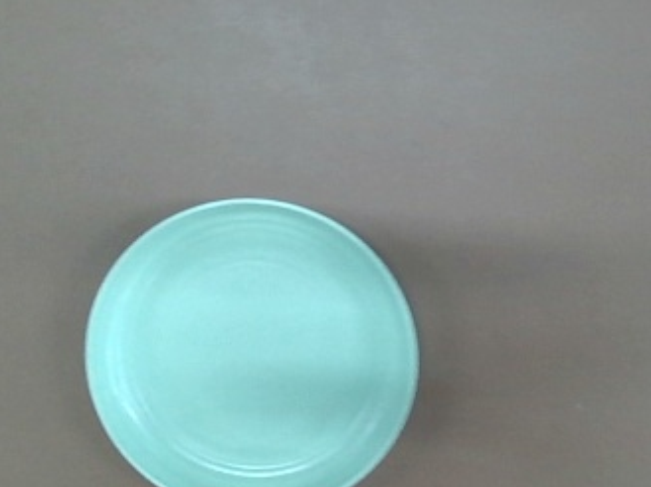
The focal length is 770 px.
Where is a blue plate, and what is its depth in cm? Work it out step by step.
Location: (252, 333)
Edges: (86, 357), (416, 357)
Span in the image = 416 - 86 = 330 px
True span ≈ 19.9 cm
Depth = focal length * true span / span in the image = 770 * 19.9 / 330 = 46.4 cm
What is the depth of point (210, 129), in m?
0.456
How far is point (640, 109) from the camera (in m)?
0.455
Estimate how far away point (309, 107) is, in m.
0.453
